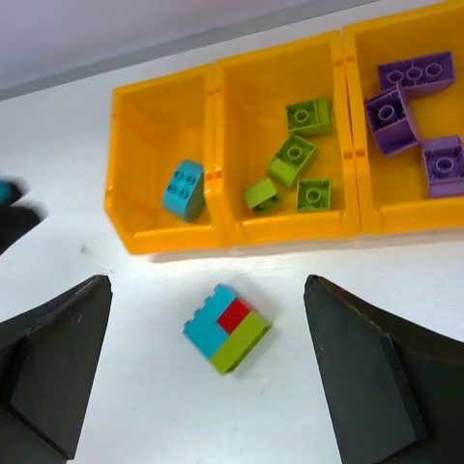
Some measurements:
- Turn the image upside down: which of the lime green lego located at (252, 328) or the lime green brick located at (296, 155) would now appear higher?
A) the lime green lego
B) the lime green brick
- A
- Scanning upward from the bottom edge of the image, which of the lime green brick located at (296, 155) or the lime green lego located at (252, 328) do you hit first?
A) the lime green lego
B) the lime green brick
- A
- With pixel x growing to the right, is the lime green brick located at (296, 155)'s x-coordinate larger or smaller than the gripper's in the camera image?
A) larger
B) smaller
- A
